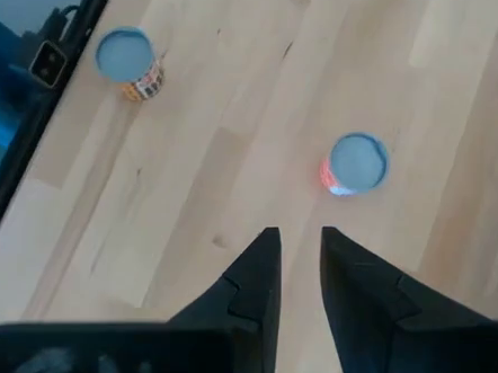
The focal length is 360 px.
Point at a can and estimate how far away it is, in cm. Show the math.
Position in the image: (126, 60)
Edge pixels: (114, 81), (151, 43)
Size in the image = sqrt((151 - 114)^2 + (81 - 43)^2) = 53 px
Actual size ≈ 5.8 cm
Depth = focal length * actual size / size in the image = 360 * 5.8 / 53 = 39.4 cm
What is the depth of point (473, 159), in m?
0.442
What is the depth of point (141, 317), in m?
0.411
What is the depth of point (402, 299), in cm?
6.3
